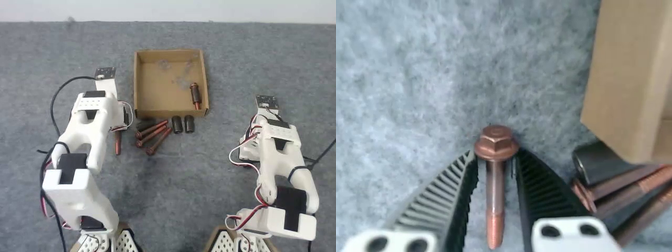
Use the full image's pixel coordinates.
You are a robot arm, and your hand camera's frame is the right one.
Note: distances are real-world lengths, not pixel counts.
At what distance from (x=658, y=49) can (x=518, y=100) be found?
0.062m

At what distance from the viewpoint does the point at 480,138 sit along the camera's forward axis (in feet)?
0.364

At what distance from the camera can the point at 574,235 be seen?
7.2 cm

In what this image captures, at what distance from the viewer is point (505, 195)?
0.138 meters

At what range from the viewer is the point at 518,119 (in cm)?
12.2

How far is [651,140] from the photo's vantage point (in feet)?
0.253

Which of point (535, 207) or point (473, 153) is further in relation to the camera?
point (473, 153)

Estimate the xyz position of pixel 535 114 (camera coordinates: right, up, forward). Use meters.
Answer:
(0.019, 0.005, 0.121)

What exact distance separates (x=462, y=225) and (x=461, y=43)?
0.256 feet

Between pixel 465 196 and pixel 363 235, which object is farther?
pixel 465 196

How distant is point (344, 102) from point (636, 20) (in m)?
0.130

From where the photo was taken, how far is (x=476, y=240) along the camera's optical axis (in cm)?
15.1

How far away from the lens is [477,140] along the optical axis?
0.115 m

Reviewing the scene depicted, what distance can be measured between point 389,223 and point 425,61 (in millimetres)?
69

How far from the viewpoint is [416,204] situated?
3.47 inches

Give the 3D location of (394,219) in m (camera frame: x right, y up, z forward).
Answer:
(-0.036, -0.032, 0.082)

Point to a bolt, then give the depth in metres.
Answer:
(494, 199), 0.123 metres

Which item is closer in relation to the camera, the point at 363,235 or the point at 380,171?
the point at 363,235
